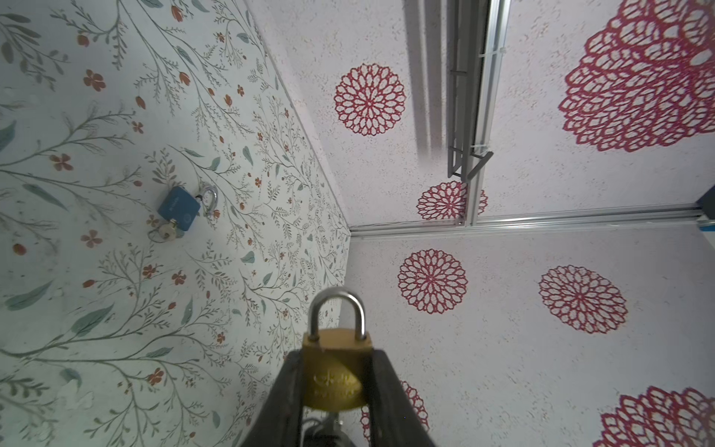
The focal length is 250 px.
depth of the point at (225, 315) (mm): 356
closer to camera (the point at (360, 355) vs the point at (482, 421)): point at (360, 355)
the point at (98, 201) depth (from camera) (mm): 228
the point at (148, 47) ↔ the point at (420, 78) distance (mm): 481
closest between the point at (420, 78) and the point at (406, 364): point at (420, 78)
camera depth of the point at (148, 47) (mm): 280
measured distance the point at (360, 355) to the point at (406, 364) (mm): 718
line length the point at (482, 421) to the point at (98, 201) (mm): 796
